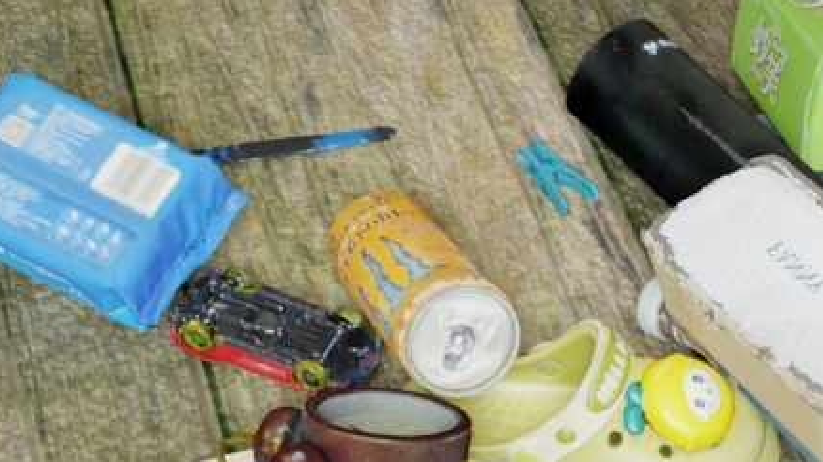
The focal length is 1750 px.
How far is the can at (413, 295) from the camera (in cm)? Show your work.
Edge pixels: (341, 211), (497, 381)
Real size ≈ 11.3 cm
Size in the image = √((497 − 341)² + (381 − 211)²) = 231 px
Distance from the camera = focal length × real size ÷ size in the image = 1750 × 11.3 ÷ 231 = 85.6 cm
